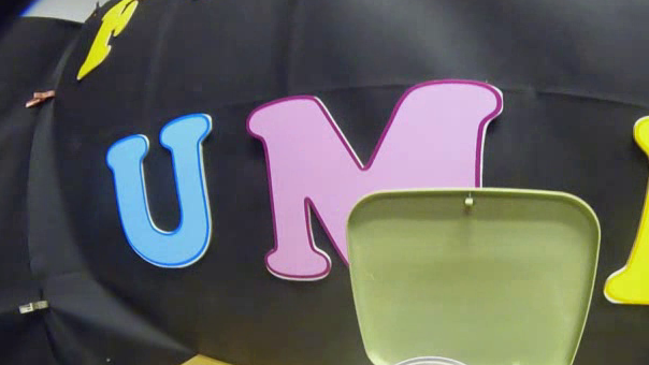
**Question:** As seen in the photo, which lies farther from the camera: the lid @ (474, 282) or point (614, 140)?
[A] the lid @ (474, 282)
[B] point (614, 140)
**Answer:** B

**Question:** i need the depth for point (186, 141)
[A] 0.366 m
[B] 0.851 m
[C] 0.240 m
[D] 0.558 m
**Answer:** D

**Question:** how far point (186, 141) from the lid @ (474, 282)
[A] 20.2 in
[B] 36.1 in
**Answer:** A

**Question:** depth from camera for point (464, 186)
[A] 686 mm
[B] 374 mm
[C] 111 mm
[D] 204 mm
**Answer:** B

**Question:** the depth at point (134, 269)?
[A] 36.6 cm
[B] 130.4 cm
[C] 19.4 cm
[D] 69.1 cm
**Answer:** D

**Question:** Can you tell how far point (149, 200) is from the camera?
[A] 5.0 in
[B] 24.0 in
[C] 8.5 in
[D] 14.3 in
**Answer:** B

